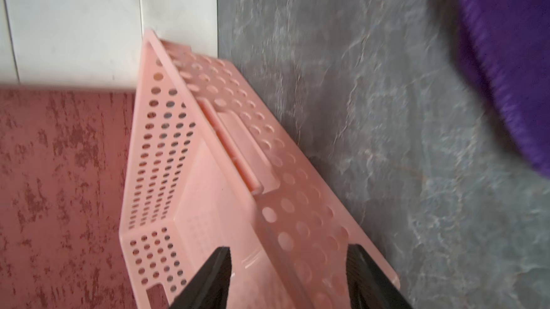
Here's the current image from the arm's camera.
Best lateral move for the gripper to line up with the pink perforated basket located at [252, 186]: left.
The vertical direction in the image that takes the gripper away from the pink perforated basket located at [252, 186] is down.
